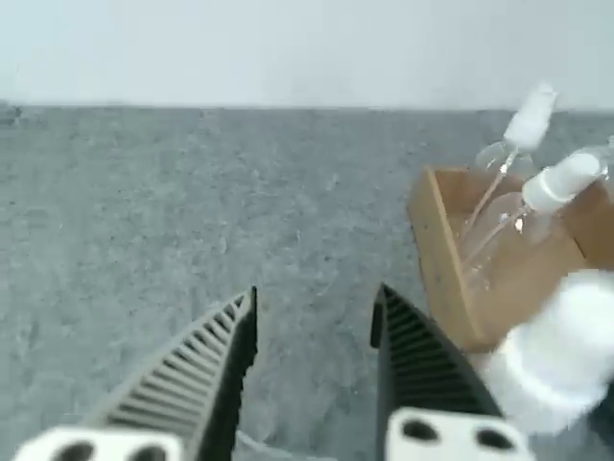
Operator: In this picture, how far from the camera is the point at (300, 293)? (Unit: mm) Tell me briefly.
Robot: Depth: 296 millimeters.
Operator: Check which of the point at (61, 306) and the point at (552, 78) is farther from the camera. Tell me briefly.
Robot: The point at (552, 78), I'd say.
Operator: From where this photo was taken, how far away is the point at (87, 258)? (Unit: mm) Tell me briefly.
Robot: 295 millimeters, roughly.
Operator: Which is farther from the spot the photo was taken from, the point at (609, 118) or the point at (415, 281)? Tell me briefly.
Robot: I'd go with the point at (609, 118).
